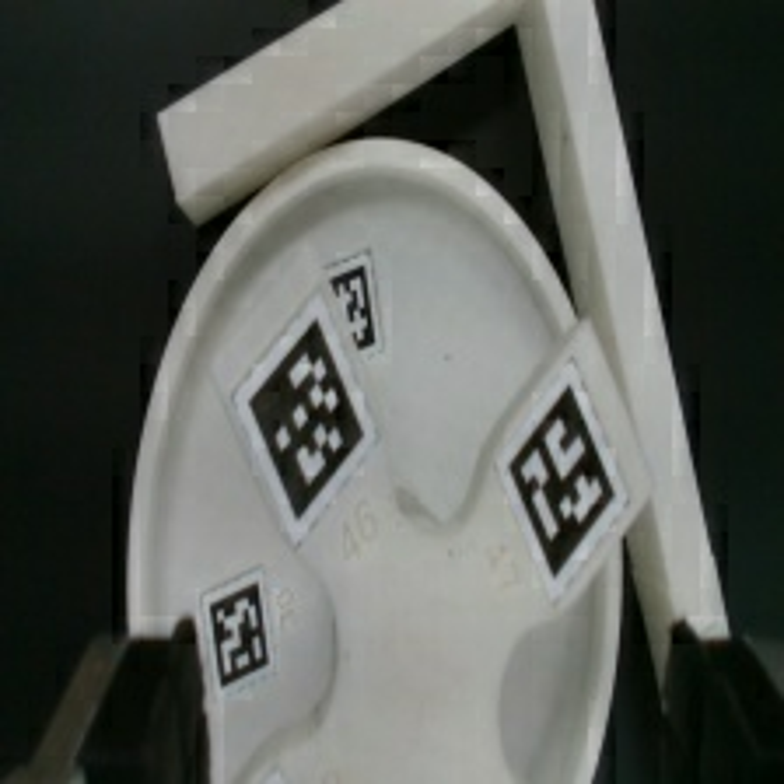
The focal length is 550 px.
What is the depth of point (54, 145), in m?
0.23
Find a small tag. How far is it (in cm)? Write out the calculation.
Location: (568, 463)
Edge pixels: (507, 487), (630, 437)
Apparent span = √((630 - 507)² + (487 - 437)²) = 133 px
Real span ≈ 3.3 cm
Depth = focal length × real span / apparent span = 550 × 3.3 / 133 = 13.6 cm
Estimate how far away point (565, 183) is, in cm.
24.2
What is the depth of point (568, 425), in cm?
13.9
